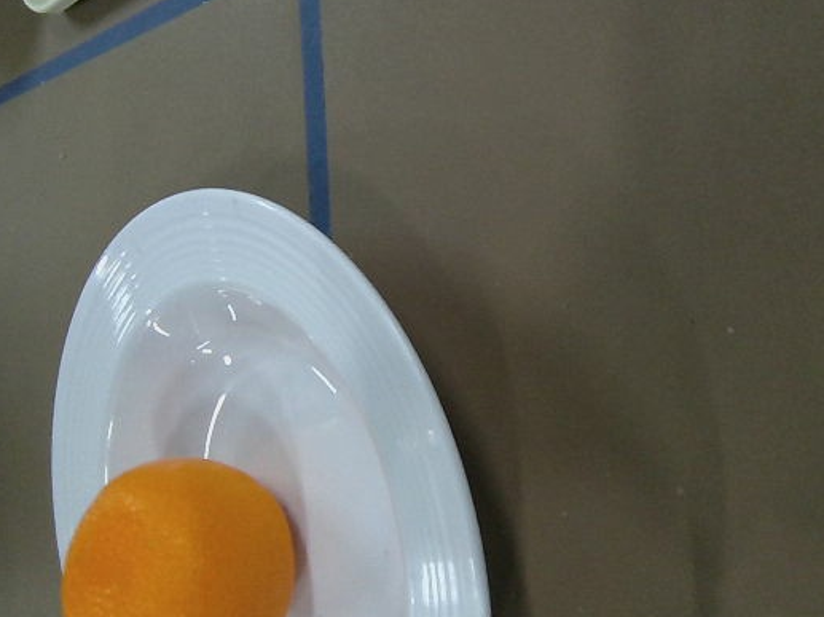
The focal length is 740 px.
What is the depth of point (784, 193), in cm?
15.7
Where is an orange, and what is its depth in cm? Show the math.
Pixel: (179, 566)
Opposite edges: (67, 557), (294, 557)
Apparent size = 294 - 67 = 227 px
Actual size ≈ 6.9 cm
Distance from the camera = focal length × actual size / apparent size = 740 × 6.9 / 227 = 22.5 cm
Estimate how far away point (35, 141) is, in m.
0.396
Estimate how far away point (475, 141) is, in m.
0.209
